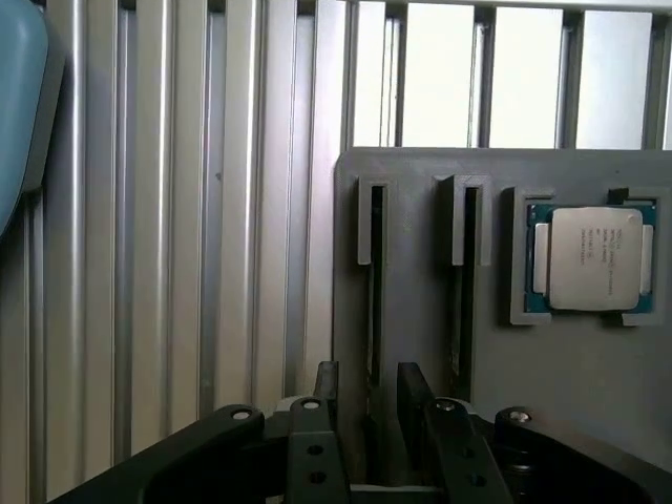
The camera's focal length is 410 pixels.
In reality, the CPU chip is 4.9 centimeters wide.
From where the picture was taken, the ram is about 17.8 centimeters away.
From the viewpoint of this photo, the grey parts holder is 18.3 centimeters away.
